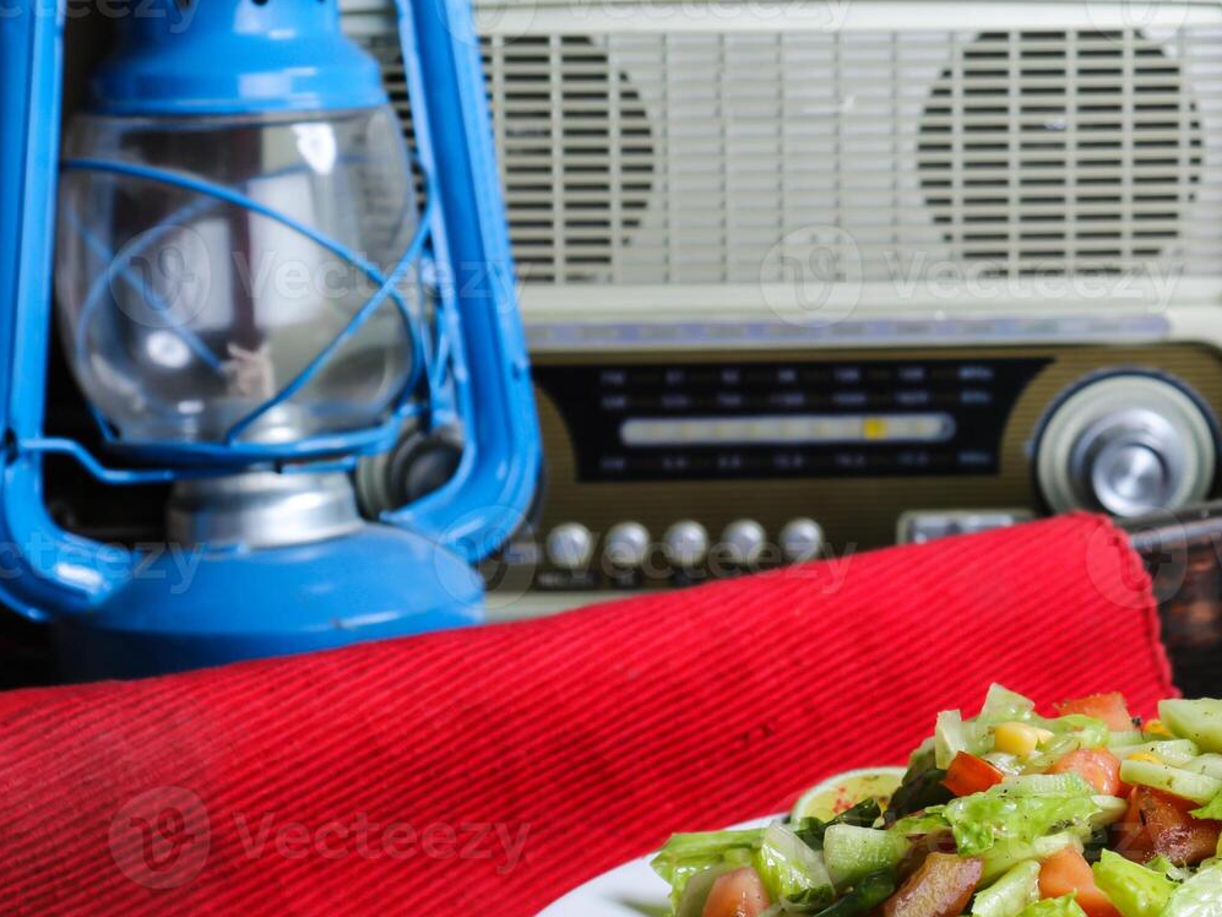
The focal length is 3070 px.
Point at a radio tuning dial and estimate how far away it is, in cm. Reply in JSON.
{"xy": [1127, 446], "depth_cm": 91.5}
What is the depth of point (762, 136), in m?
0.898
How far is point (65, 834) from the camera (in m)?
0.633
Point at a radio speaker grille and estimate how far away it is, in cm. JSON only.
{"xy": [869, 151], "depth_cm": 90.1}
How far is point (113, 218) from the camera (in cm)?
85.2
